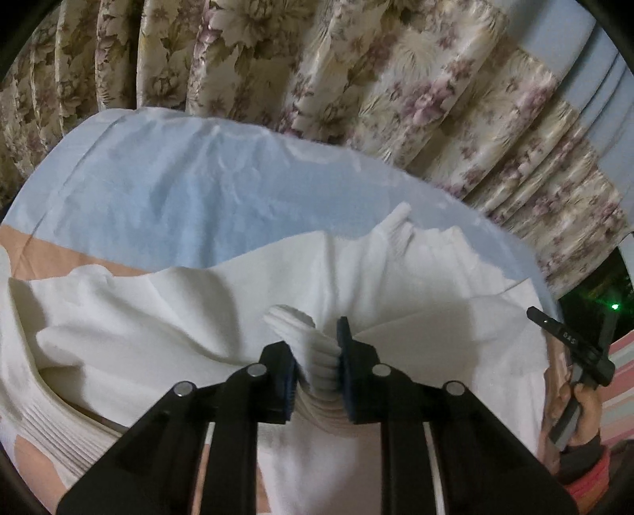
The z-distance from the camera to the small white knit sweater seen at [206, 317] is 5.4 in.
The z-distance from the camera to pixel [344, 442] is 5.2 in.
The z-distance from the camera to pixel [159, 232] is 6.6 in.
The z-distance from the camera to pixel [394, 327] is 7.6 in.
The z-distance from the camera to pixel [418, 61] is 13.2 in.
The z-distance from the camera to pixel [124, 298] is 5.2 in.
